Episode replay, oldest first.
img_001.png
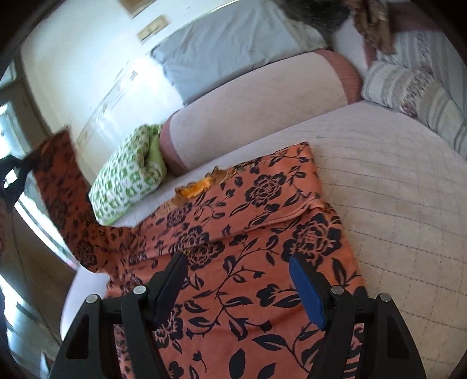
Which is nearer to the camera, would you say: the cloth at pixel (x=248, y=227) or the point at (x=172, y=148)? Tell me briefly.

The cloth at pixel (x=248, y=227), I think.

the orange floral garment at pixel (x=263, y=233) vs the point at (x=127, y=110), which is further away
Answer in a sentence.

It would be the point at (x=127, y=110).

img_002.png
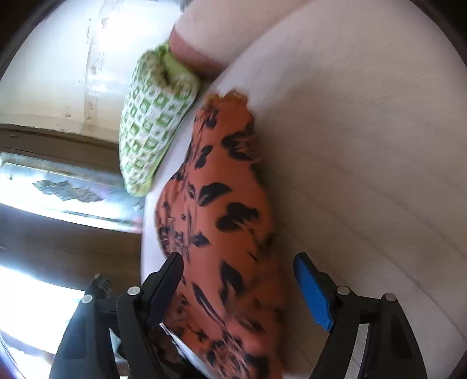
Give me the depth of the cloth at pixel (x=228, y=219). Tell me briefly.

Roughly 115 millimetres from the viewpoint.

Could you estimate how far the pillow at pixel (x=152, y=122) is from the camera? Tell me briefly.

Depth: 418 millimetres.

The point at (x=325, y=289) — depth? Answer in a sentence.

That's 69 millimetres.

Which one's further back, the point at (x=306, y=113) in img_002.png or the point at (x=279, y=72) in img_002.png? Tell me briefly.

Looks like the point at (x=279, y=72) in img_002.png.

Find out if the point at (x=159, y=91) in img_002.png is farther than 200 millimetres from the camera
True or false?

true

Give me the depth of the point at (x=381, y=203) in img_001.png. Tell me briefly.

Roughly 184 millimetres from the viewpoint.

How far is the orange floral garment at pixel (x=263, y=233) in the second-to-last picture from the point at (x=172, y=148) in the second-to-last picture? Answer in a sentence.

My estimate is 559 millimetres.

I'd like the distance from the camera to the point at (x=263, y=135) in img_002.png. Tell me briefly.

Roughly 190 millimetres from the viewpoint.

